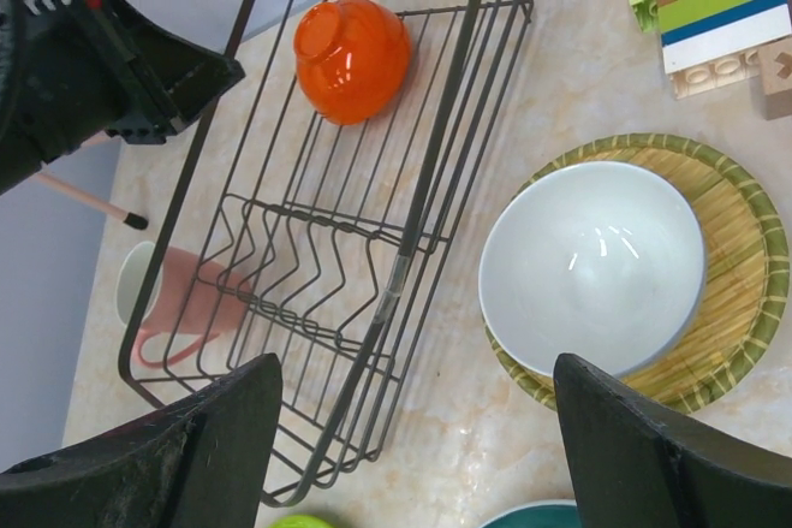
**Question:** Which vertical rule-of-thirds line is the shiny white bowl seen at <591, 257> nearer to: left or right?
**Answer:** right

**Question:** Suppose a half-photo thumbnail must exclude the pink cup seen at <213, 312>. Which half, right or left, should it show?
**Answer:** right

